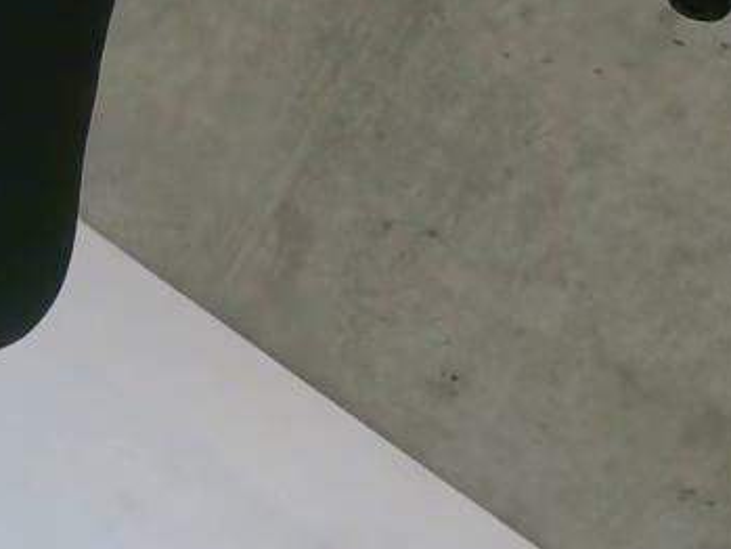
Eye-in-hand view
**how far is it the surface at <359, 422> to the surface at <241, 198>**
Just about 21.4 cm.

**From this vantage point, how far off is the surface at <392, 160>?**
66.8 cm from the camera.

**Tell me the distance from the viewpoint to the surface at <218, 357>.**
About 68.1 cm from the camera.

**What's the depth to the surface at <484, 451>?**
That's 67.2 cm.

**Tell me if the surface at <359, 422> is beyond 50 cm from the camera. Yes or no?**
Yes

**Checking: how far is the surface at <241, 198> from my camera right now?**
71.9 cm, roughly.

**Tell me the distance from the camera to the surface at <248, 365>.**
The camera is 68.6 cm from the surface at <248, 365>.

